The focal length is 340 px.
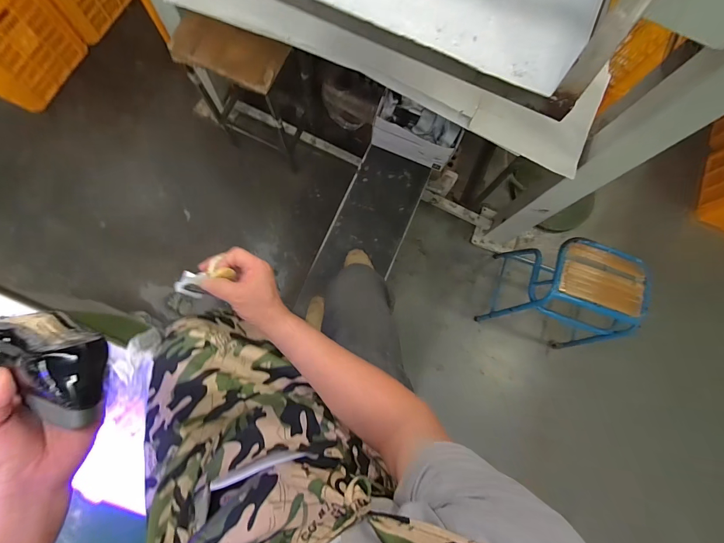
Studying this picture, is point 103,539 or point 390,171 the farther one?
point 390,171

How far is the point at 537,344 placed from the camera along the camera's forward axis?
144.1 centimetres

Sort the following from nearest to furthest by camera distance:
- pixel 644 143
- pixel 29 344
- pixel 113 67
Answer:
pixel 29 344 → pixel 644 143 → pixel 113 67

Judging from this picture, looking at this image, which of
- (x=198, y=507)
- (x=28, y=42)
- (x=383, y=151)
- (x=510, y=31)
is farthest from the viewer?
(x=28, y=42)

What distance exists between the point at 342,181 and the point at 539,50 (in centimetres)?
109.4

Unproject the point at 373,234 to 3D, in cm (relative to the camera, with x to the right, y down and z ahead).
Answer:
(4.3, -13.2, 120.8)

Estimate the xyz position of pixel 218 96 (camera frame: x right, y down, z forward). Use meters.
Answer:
(-0.613, -0.748, 1.443)

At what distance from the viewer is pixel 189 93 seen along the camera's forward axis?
156.2 centimetres

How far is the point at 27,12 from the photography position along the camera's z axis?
4.477ft

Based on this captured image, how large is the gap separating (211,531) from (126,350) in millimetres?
461

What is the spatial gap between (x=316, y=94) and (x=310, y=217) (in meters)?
0.507

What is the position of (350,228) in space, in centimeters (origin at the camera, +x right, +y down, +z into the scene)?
(-4.3, -15.5, 120.7)

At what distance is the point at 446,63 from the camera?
17.71 inches

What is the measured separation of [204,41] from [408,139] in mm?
687

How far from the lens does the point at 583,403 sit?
1579 millimetres

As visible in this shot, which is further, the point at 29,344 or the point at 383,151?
the point at 383,151

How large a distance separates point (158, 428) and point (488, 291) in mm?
1286

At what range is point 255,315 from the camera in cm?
45.4

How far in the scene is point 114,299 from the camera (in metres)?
1.418

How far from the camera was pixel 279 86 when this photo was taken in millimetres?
1341

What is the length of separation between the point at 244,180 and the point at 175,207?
331mm

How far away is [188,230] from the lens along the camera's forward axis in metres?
1.523

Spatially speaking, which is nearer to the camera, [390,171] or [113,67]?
[390,171]
